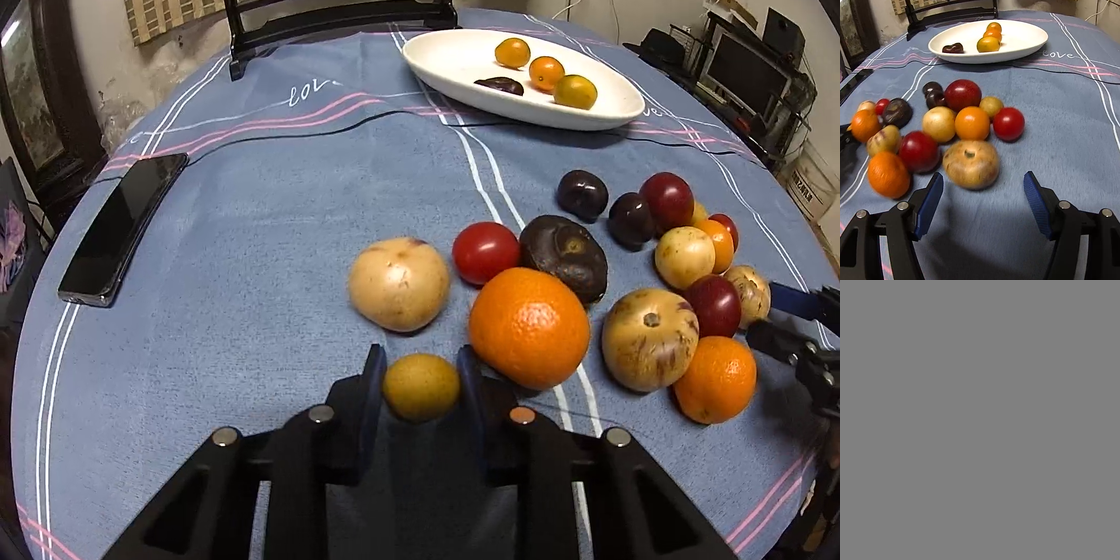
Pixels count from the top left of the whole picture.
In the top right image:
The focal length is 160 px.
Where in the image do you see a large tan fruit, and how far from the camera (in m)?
(971, 163), 0.114 m

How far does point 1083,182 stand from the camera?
0.378 ft

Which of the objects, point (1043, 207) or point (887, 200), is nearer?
point (1043, 207)

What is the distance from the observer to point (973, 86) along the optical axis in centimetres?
16.3

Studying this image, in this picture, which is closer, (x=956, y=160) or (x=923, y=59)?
(x=956, y=160)

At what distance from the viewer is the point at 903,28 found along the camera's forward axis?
42.56 inches

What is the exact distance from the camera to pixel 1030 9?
0.789 meters

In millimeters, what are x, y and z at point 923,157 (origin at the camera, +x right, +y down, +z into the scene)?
(-49, 15, 128)

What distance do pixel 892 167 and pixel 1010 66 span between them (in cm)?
22.5

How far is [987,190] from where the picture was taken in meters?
0.129

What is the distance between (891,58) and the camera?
0.364 metres

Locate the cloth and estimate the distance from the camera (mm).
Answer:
(1075, 134), 146 mm

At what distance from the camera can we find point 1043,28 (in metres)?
0.336

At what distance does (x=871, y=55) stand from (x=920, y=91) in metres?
0.433

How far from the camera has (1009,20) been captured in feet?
1.377

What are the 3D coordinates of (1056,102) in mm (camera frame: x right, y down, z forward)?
(96, -47, 175)

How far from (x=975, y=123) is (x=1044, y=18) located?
0.552m

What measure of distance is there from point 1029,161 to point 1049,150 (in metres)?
0.024

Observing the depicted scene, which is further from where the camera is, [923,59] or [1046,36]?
[923,59]
